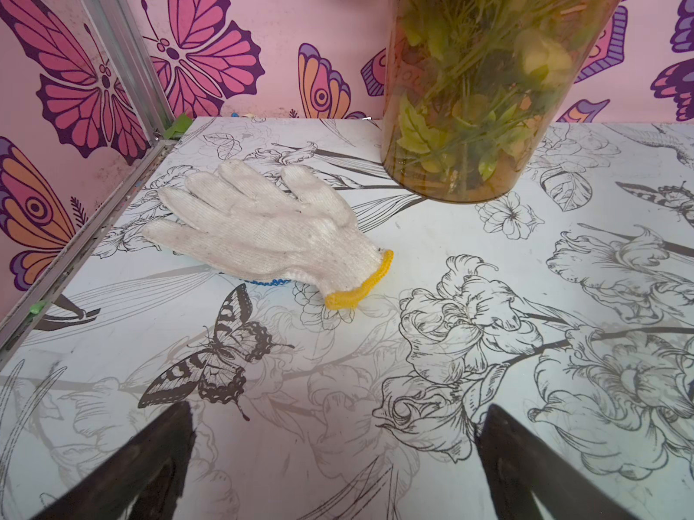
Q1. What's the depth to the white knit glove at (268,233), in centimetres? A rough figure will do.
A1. 24 centimetres.

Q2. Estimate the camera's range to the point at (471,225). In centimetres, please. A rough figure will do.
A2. Roughly 26 centimetres from the viewpoint.

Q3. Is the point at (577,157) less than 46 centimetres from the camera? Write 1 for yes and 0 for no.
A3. 1

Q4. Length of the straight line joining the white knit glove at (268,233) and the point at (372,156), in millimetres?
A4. approx 158 millimetres

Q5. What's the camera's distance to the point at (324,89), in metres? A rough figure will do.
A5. Depth: 0.39 metres.

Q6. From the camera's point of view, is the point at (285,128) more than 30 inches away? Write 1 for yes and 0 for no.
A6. 0

